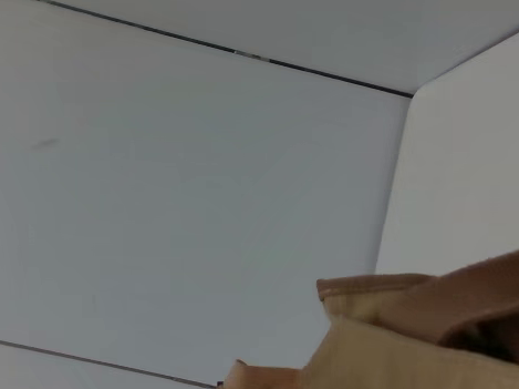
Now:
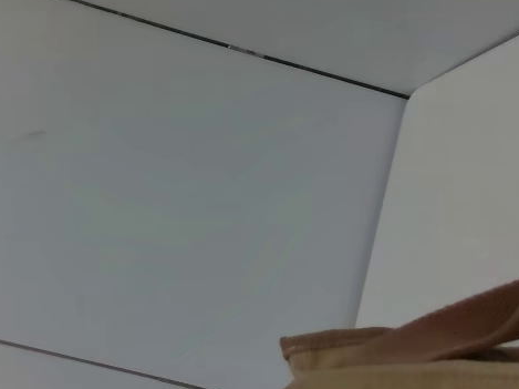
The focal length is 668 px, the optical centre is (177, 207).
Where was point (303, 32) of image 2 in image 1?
[306, 35]
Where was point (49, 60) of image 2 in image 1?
[57, 68]
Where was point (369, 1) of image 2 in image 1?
[369, 3]
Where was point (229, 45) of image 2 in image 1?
[235, 51]
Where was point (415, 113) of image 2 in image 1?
[420, 111]
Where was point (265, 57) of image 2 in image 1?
[270, 60]
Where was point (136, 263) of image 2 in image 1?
[146, 265]
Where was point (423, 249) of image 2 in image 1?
[428, 246]
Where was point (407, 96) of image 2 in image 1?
[411, 95]
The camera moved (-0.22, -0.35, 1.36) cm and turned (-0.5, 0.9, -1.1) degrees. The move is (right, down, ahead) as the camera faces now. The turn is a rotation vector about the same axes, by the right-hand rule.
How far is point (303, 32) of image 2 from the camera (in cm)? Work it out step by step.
Same point in image 1: (306, 35)
Lens distortion: small
Without the rotation = (306, 35) rotated by (0.5, -0.9, 1.1) degrees = (299, 32)
Shift in x = 299 - 303 = -4 px, too small to triangulate
Depth: about 71.5 cm
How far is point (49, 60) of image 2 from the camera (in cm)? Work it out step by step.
Same point in image 1: (57, 68)
Lens distortion: small
Without the rotation = (57, 68) rotated by (0.5, -0.9, 1.1) degrees = (49, 59)
Shift in y = 59 - 60 = -1 px, too small to triangulate
Depth: about 76.6 cm
